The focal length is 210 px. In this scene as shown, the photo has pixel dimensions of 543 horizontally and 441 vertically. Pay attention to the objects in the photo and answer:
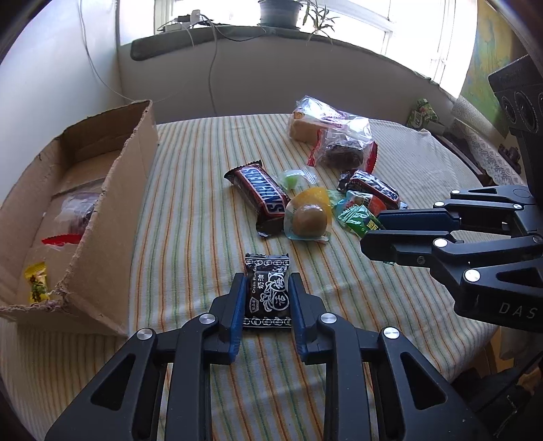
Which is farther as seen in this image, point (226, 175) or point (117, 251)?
point (226, 175)

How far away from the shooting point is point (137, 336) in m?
0.061

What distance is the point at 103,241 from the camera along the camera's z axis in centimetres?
8.4

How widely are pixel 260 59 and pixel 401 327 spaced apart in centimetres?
69.7

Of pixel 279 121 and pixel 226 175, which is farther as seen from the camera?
pixel 279 121

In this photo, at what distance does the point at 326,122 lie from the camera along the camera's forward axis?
236mm

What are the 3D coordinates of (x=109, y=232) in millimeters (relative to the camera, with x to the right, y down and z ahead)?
(-90, 4, 94)

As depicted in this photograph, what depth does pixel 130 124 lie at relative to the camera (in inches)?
8.32

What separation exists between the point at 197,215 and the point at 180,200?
0.088 ft

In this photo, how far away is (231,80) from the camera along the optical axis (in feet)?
1.708

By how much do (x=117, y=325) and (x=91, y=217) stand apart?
6.2 cm

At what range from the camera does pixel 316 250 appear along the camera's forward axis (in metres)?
0.151

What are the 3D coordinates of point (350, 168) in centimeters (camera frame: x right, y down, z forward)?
(9.5, -6.6, 21.9)

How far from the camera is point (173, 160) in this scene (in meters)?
0.215

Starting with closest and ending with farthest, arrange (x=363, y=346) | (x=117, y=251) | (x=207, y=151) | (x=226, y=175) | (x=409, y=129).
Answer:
1. (x=363, y=346)
2. (x=117, y=251)
3. (x=226, y=175)
4. (x=207, y=151)
5. (x=409, y=129)

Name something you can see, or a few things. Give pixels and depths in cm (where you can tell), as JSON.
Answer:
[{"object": "striped counter", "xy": [203, 189], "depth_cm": 18.7}, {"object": "window", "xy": [359, 35]}]

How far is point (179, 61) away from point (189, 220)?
584mm

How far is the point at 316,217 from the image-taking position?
14.7 centimetres
